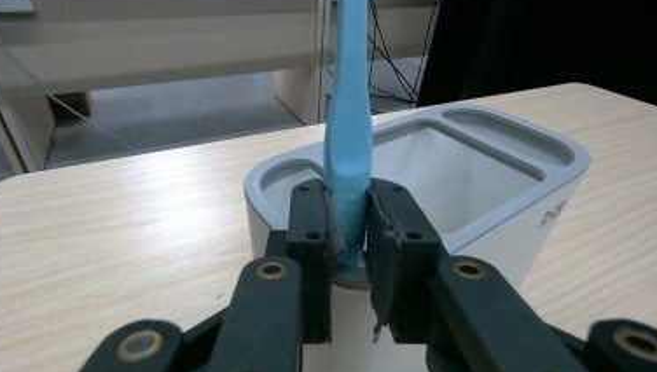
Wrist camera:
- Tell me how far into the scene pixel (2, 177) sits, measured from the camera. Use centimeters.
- I'd estimate 138.3cm.
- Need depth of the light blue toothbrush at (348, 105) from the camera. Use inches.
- 3.6in from the camera.
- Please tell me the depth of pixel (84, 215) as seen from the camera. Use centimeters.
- It's about 28.6cm away.
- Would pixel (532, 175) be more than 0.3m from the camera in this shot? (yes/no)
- no
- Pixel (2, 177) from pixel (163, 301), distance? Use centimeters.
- My estimate is 162.9cm.
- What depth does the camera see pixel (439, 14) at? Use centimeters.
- I'd estimate 131.2cm.
